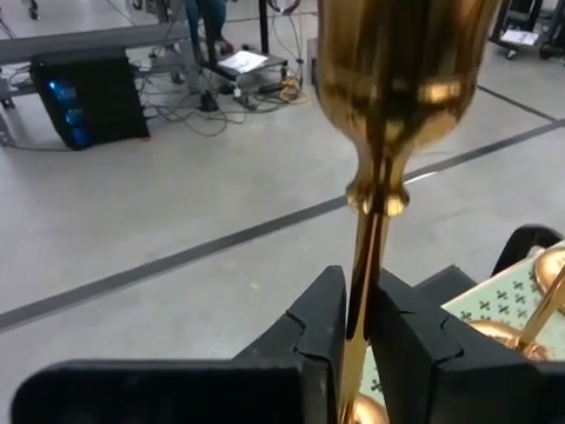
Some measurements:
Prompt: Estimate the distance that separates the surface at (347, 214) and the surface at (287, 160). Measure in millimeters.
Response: 567 mm

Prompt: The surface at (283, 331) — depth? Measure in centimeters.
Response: 6.8 cm

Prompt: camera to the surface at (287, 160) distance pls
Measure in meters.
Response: 2.174 m

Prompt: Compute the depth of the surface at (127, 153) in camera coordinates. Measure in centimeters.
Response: 228.6 cm

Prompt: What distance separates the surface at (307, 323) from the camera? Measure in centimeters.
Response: 7.0 cm

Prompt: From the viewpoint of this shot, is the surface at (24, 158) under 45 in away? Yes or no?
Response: No

